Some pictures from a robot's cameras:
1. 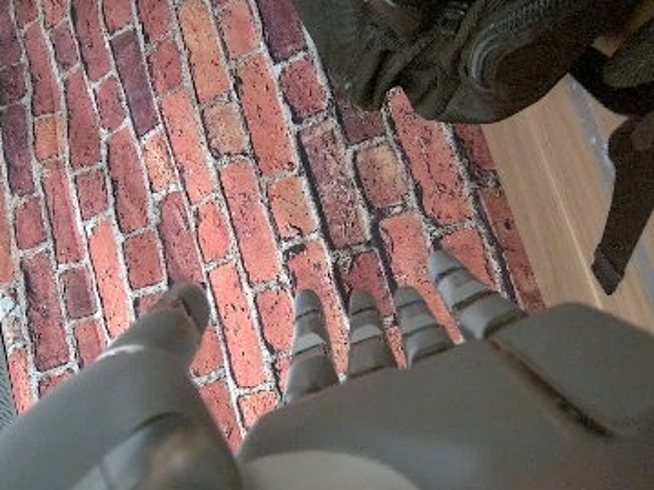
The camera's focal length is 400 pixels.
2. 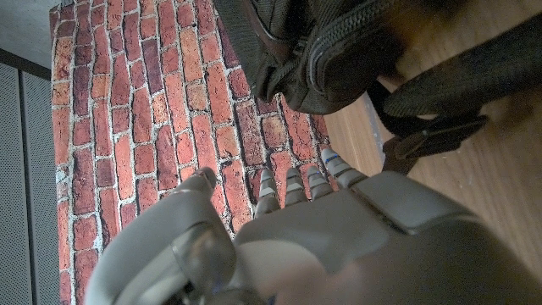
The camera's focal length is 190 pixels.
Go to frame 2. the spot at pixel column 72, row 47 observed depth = 701 millimetres
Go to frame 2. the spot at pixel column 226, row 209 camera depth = 512 millimetres
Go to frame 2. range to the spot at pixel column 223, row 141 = 539 millimetres
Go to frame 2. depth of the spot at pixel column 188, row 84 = 590 millimetres
